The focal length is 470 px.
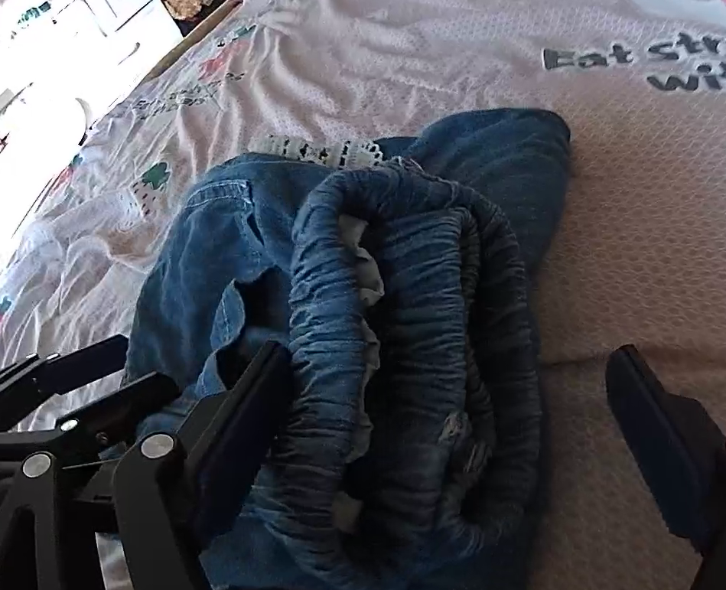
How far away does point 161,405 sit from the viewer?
17.1 centimetres

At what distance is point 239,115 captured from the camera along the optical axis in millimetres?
367

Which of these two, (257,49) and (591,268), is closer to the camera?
(591,268)

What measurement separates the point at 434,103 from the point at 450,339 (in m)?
0.187

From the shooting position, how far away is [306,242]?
0.373 feet

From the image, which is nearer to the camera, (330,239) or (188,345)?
(330,239)

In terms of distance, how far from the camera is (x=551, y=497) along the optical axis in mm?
115

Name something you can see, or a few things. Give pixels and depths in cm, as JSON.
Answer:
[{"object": "bunched waistband", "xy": [408, 305], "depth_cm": 10.8}, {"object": "pants", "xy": [209, 260], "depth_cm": 18.0}]

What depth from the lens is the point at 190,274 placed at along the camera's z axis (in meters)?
0.184

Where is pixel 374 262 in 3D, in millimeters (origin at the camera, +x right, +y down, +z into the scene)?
(3, -8, 111)

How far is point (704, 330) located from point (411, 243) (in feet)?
0.310

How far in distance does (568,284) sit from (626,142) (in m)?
0.074

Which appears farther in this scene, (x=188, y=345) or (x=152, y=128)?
(x=152, y=128)

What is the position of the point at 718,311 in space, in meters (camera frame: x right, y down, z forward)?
(0.108, 0.009, 0.115)

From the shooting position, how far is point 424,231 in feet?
0.368

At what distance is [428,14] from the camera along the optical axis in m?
0.320

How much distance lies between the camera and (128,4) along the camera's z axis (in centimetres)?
127.0

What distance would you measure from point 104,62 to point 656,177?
166.6 cm
